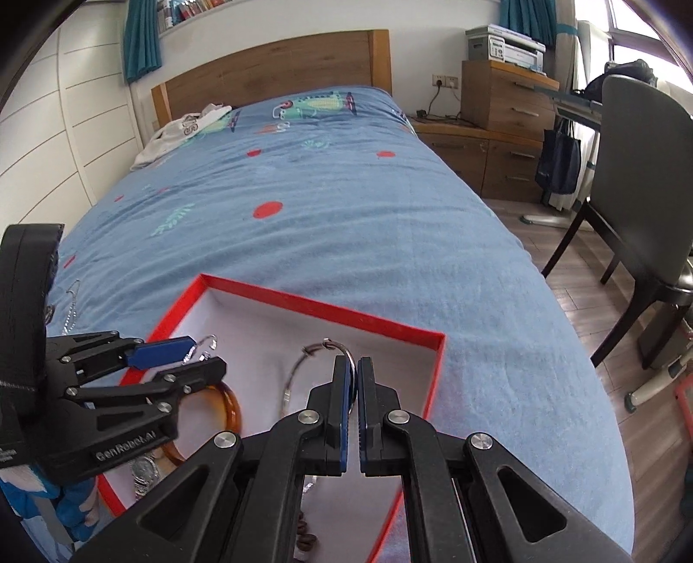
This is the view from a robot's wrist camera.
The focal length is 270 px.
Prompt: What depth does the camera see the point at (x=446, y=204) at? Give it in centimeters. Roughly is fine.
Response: Around 34 cm.

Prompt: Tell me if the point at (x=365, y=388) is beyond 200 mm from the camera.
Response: no

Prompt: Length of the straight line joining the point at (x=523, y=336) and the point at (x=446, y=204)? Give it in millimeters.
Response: About 222 mm apart.

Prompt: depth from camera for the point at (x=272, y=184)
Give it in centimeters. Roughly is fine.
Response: It's 42 cm away.

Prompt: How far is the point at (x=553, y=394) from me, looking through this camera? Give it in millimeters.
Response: I'd estimate 142 mm.

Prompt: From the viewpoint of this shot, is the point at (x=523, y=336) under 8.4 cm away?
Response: no

